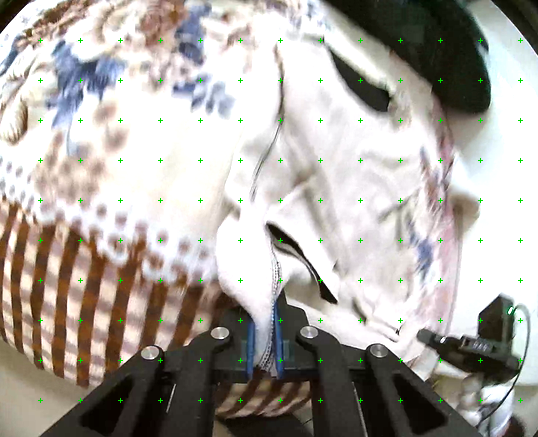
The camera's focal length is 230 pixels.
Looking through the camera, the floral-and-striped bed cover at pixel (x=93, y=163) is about 15 centimetres away.
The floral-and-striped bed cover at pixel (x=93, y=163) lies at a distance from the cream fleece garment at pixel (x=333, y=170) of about 24 centimetres.
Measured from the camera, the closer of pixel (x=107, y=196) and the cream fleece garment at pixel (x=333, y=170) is pixel (x=107, y=196).
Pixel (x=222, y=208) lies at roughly 19 centimetres from the camera.
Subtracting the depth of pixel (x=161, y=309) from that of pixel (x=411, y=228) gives 17 centimetres.
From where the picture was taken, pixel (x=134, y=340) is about 14 centimetres away.
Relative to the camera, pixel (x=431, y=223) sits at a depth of 38 centimetres.
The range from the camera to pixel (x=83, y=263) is 13 centimetres.
